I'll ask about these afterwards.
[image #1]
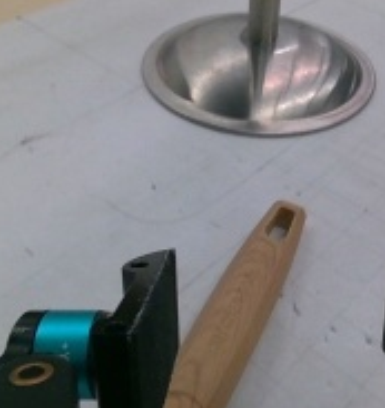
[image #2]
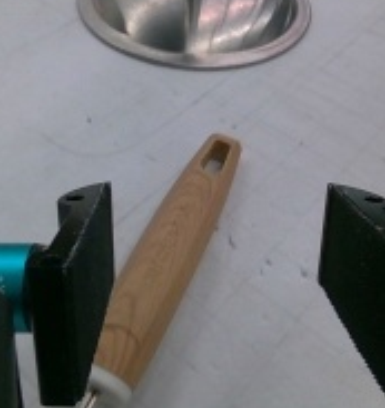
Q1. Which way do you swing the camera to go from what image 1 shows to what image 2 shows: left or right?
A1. right

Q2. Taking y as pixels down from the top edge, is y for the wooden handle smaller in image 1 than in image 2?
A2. no

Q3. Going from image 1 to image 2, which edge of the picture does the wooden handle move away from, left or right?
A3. right

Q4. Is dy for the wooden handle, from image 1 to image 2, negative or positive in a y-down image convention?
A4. negative

